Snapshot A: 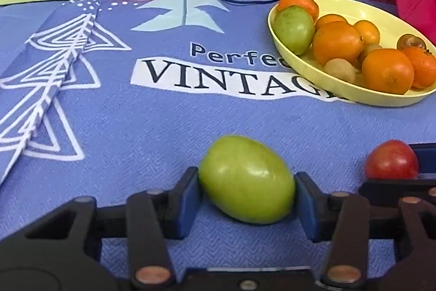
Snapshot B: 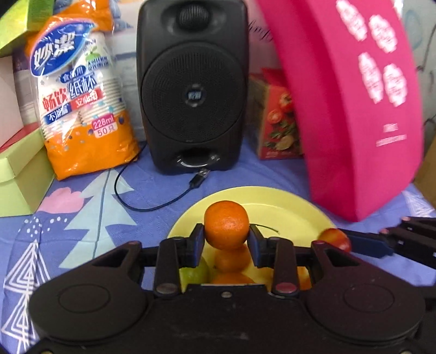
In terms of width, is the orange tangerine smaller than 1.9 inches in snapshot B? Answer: yep
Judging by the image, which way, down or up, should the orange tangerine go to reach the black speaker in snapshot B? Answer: up
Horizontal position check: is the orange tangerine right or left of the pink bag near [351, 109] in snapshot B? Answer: left
